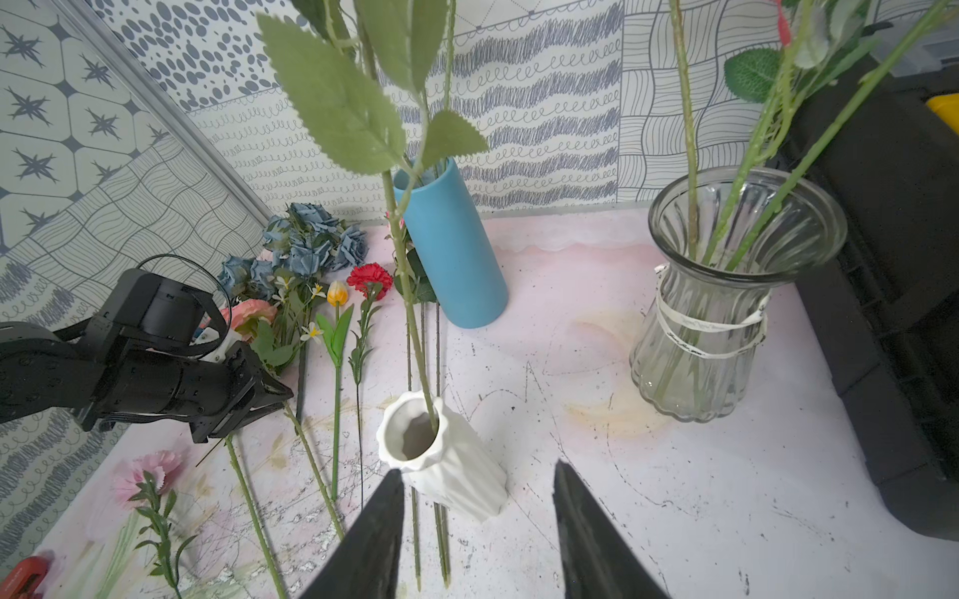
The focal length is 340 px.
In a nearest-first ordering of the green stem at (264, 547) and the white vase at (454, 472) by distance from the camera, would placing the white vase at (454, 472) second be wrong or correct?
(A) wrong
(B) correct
(A) wrong
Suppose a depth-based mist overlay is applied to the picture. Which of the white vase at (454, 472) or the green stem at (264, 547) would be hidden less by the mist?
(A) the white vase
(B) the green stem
(A) the white vase
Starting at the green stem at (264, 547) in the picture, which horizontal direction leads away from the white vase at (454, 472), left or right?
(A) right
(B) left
(B) left
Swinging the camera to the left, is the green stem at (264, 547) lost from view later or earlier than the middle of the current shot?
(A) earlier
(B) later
(B) later
